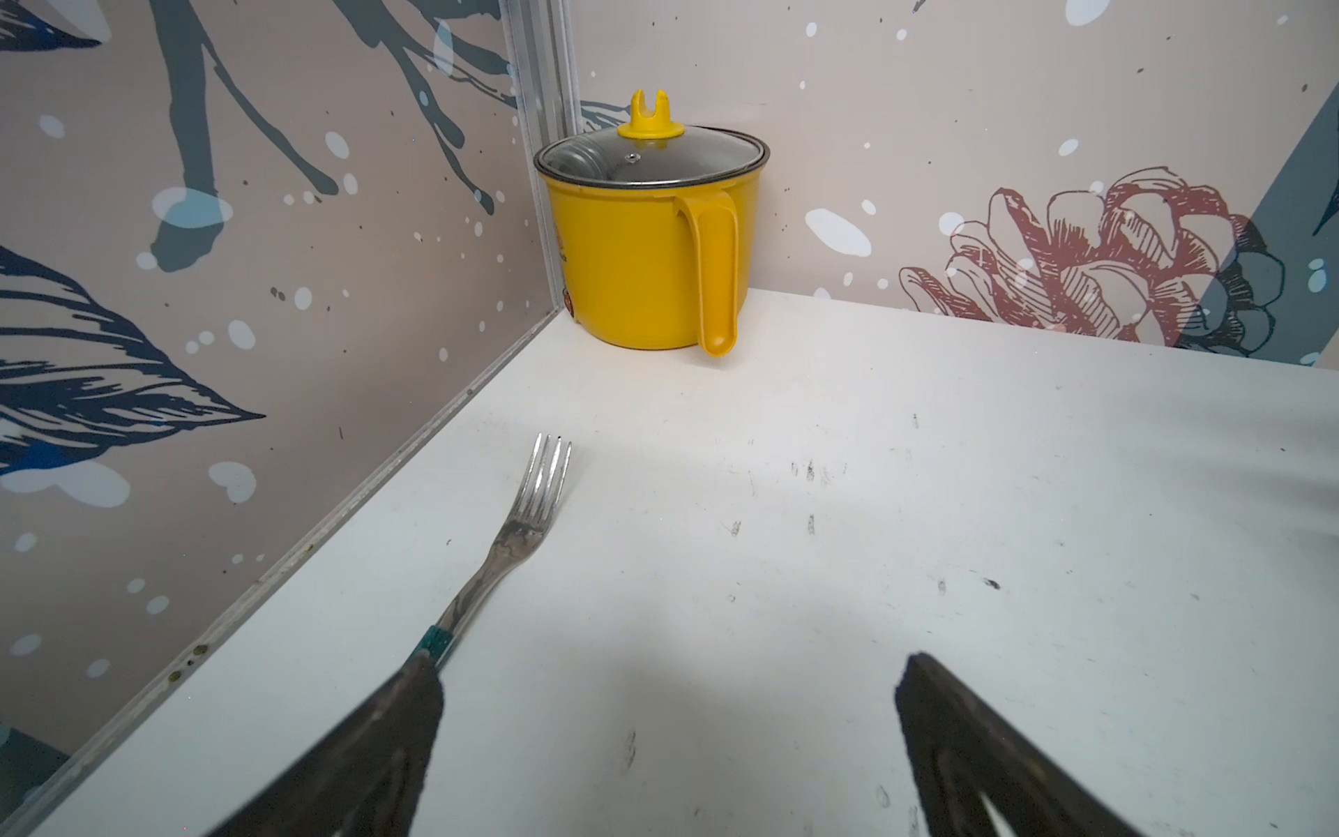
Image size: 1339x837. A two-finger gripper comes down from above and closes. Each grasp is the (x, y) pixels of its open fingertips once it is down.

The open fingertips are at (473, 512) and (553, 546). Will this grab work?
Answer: No

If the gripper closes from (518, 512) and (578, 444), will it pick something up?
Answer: No

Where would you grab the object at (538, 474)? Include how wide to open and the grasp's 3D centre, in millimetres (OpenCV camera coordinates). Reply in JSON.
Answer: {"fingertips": [[496, 466], [607, 487]], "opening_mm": 69, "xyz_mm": [-67, 36, 271]}

